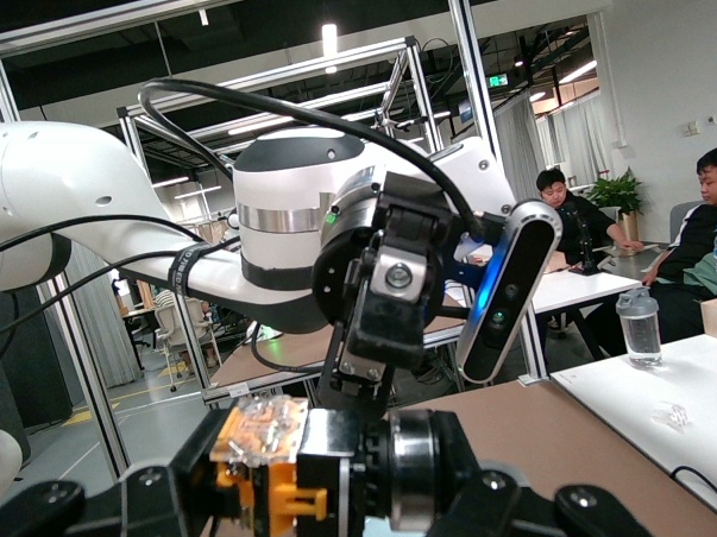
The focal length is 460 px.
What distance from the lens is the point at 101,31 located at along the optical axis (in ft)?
3.693

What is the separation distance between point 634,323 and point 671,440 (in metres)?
0.360

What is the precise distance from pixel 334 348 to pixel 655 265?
2.525 m

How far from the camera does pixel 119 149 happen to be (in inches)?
17.10

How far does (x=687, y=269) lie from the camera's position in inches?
82.78

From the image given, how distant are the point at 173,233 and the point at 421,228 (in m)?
0.289

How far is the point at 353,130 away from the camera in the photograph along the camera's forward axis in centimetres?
21.4

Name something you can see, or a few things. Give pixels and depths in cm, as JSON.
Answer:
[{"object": "switch", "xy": [321, 462], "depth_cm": 12.6}]

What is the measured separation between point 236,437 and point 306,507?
28mm

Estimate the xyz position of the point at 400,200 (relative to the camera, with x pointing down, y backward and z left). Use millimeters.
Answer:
(-33, -222, -20)

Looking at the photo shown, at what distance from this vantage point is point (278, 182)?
0.310 metres

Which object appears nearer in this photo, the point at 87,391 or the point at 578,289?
the point at 87,391

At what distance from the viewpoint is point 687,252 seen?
2.173 meters

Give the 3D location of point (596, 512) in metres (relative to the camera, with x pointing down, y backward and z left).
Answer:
(0.053, -0.098, -0.051)

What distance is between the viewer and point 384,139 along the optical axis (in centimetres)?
21.6

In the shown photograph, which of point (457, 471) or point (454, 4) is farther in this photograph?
point (454, 4)

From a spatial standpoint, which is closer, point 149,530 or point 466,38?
point 149,530

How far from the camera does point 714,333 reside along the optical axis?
123.5 cm
